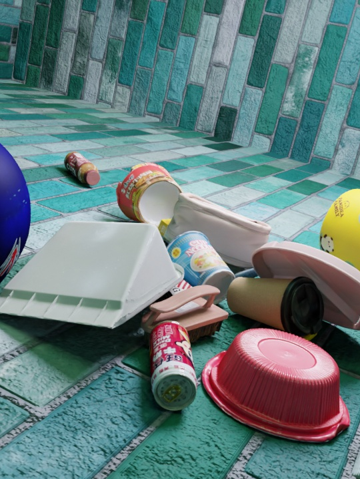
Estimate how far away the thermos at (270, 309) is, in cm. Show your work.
Edges: (227, 303), (323, 304)
True span parallel to the image plane ~ 15.1 cm
Span in the image = sqrt((323 - 227)**2 + (304 - 303)**2) = 96 px
Focal length ~ 610 px
Distance = focal length * true span / span in the image = 610 * 15.1 / 96 = 95.9 cm
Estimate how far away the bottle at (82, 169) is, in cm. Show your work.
Edges: (67, 153), (97, 183)
True span parallel to the image plane ~ 11.4 cm
Span in the image = sqrt((97 - 67)**2 + (183 - 153)**2) = 42 px
Distance = focal length * true span / span in the image = 610 * 11.4 / 42 = 165.6 cm
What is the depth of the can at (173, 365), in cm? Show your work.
Edges: (166, 320), (178, 410)
True span parallel to the image plane ~ 11.2 cm
Span in the image = sqrt((178 - 166)**2 + (410 - 320)**2) = 91 px
Distance = focal length * true span / span in the image = 610 * 11.2 / 91 = 75.1 cm
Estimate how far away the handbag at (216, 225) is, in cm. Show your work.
Edges: (174, 207), (267, 242)
True span parallel to the image plane ~ 20.3 cm
Span in the image = sqrt((267 - 174)**2 + (242 - 207)**2) = 99 px
Distance = focal length * true span / span in the image = 610 * 20.3 / 99 = 125.1 cm
